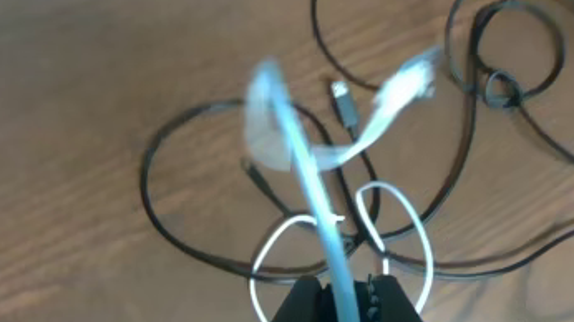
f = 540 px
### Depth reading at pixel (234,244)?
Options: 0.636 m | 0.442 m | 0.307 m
0.442 m

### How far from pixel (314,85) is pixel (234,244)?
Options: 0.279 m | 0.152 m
0.152 m

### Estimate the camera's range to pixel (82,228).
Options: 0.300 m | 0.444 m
0.444 m

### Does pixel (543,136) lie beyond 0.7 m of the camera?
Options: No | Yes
No

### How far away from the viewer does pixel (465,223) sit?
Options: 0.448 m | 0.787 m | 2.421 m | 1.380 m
0.448 m

